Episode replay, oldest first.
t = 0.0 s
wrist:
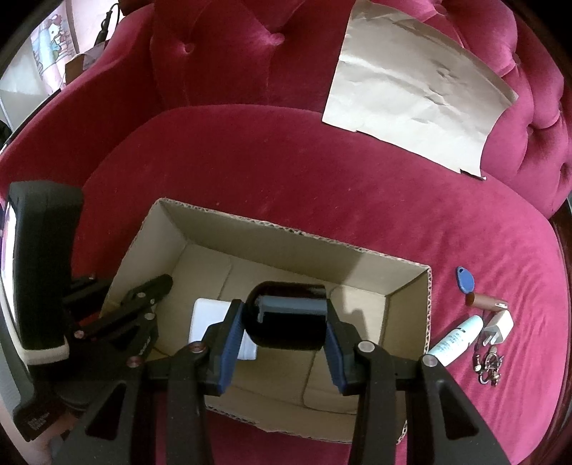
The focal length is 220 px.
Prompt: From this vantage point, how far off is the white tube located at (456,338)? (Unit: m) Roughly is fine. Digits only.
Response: 0.14

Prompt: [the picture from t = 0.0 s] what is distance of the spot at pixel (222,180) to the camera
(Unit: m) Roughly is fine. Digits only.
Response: 0.25

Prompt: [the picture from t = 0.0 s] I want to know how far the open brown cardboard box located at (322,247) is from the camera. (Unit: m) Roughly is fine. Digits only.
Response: 0.14

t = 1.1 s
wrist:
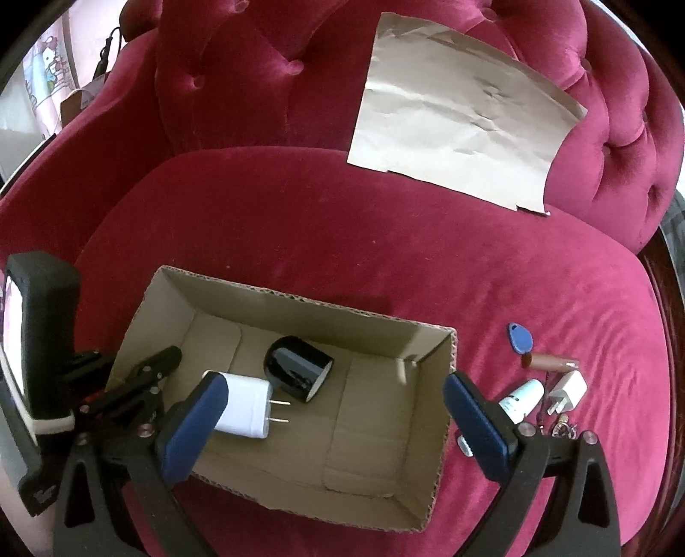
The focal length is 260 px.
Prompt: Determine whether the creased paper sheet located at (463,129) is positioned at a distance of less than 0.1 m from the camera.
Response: Nope

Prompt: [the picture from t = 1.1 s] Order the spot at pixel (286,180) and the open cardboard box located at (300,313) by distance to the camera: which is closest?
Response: open cardboard box located at (300,313)

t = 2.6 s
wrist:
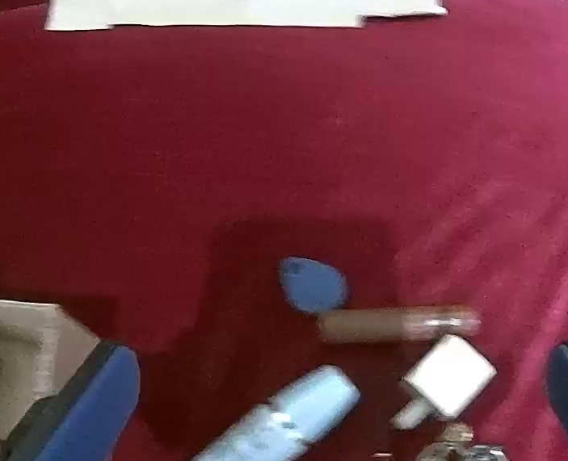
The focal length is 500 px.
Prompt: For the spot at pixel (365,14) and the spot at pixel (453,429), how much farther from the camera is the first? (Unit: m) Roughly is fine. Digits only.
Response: 0.12

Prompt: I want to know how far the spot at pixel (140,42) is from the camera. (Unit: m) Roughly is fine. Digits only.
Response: 0.34

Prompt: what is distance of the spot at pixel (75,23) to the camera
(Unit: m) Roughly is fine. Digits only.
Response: 0.35

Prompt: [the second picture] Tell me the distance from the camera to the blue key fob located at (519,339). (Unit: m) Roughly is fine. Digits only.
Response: 0.20

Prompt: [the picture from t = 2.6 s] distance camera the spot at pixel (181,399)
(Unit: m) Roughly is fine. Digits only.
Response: 0.23

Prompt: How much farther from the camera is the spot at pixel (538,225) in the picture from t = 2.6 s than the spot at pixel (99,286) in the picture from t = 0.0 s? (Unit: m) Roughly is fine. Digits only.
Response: 0.13

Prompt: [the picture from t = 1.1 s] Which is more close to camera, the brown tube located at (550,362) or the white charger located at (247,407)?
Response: white charger

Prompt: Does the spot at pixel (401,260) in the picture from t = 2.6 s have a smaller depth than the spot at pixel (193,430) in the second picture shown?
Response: Nope

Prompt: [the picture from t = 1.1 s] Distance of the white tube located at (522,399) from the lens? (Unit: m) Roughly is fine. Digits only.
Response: 0.16

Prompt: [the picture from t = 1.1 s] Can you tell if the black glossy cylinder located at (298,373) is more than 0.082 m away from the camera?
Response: Yep

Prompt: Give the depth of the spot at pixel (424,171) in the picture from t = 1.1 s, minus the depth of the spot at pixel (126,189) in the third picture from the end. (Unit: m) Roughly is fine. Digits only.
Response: 0.06

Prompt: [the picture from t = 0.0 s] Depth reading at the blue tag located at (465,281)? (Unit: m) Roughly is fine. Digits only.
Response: 0.18

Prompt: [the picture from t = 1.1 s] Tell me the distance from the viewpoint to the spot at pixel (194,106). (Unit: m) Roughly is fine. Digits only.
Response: 0.33

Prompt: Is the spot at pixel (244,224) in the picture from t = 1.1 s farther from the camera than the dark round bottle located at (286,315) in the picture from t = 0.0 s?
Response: Yep

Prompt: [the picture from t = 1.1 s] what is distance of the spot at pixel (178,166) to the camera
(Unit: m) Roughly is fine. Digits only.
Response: 0.35

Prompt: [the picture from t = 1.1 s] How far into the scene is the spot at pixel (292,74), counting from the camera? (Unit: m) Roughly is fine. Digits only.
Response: 0.29

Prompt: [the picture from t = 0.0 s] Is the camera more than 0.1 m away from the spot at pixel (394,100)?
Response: Yep

